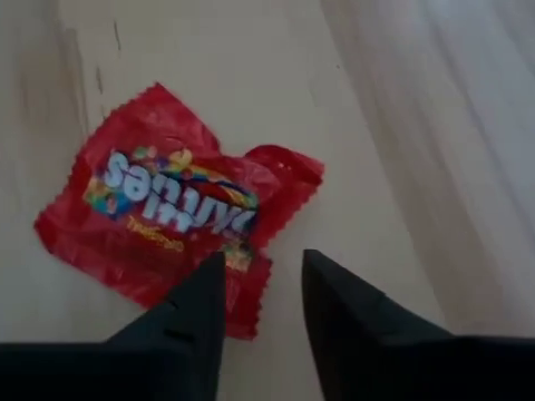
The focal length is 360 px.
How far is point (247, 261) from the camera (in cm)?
11.2
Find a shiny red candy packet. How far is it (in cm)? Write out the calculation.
Pixel: (162, 202)
Edges: (76, 158), (259, 248)
Size in pixels = √((259 − 76)² + (248 − 158)²) = 204 px
Physical size ≈ 6.5 cm
Distance from the camera = focal length × physical size ÷ size in pixels = 360 × 6.5 ÷ 204 = 11.5 cm
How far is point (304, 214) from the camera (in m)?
0.14
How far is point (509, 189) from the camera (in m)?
0.15
